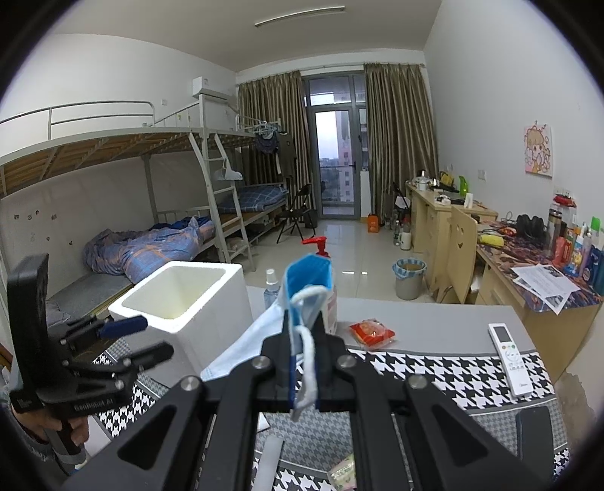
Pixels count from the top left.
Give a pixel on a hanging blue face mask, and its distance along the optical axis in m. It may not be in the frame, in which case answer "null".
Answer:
(302,298), 0.09 m
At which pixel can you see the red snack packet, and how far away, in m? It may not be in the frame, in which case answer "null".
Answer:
(372,332), 0.39 m
